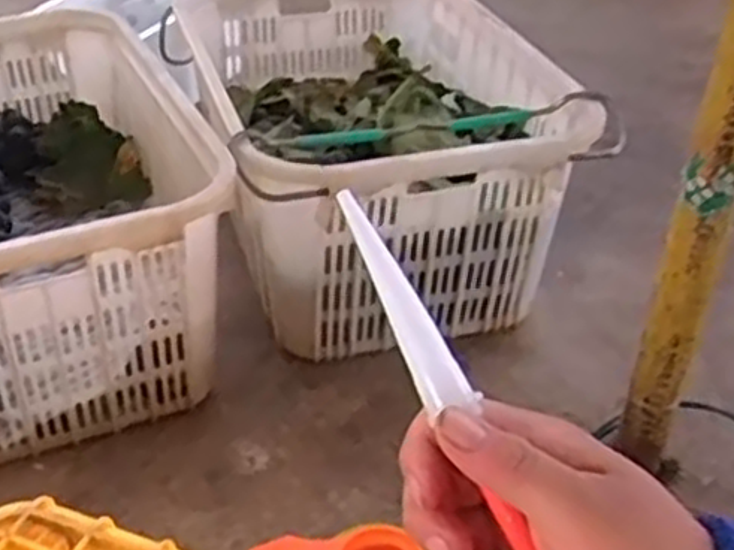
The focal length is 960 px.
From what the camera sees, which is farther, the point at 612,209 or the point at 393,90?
the point at 612,209

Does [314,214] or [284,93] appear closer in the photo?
[314,214]

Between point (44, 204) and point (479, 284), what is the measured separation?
53.7 cm

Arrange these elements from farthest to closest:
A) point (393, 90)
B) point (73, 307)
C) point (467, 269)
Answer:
1. point (393, 90)
2. point (467, 269)
3. point (73, 307)

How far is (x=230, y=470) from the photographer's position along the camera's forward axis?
3.205ft

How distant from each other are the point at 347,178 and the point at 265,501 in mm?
326

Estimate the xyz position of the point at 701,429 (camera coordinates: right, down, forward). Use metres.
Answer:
(0.358, 0.166, 1.057)

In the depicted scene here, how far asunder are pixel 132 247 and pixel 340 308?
293 mm

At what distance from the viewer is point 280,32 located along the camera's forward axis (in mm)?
1347

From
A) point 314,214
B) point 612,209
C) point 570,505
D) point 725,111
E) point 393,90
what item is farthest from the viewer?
point 612,209

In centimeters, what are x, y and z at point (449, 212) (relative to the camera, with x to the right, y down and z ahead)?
(8.8, -6.7, 104.0)

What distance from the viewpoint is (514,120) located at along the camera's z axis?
3.730 ft

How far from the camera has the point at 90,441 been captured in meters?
0.98

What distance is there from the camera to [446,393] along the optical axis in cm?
32.5

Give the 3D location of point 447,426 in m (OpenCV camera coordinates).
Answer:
(0.026, 0.048, 0.308)

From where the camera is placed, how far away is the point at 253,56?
135.7 cm

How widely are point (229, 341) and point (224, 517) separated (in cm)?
24.1

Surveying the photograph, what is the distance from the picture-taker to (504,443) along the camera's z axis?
0.31 metres

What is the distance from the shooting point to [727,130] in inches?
30.79

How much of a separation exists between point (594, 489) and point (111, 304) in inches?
26.47

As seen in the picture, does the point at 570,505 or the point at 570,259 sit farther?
the point at 570,259

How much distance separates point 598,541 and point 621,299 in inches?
38.02

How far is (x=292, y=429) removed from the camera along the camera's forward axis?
1.05m
